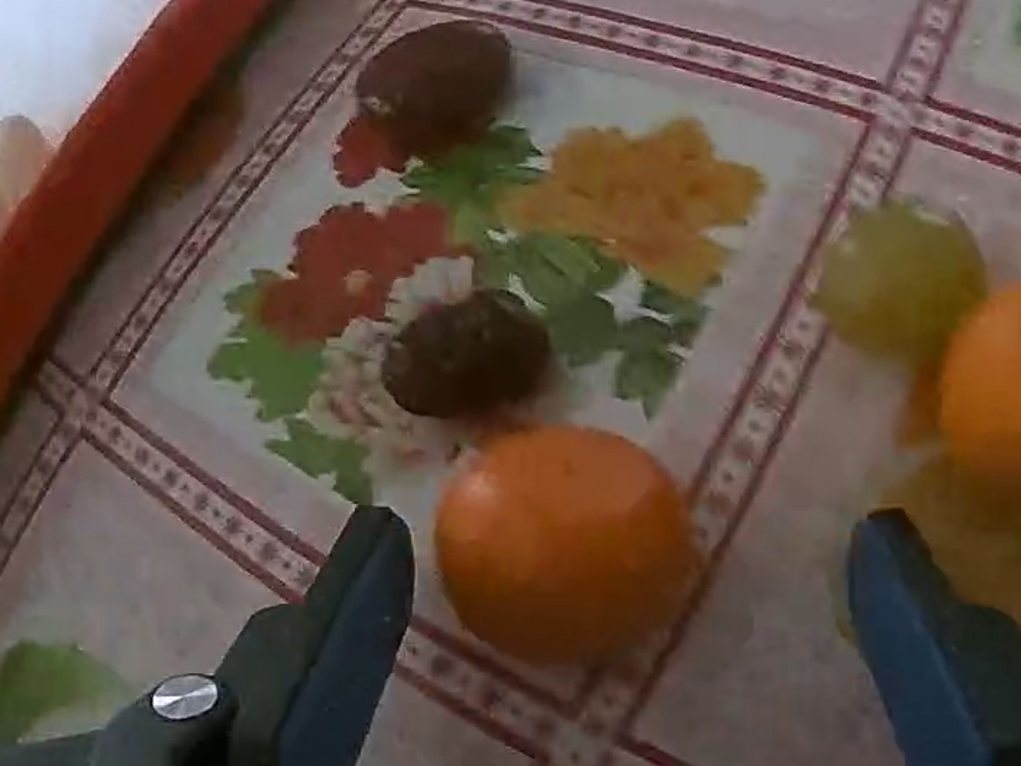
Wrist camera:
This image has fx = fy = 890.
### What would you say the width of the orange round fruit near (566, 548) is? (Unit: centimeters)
3.3

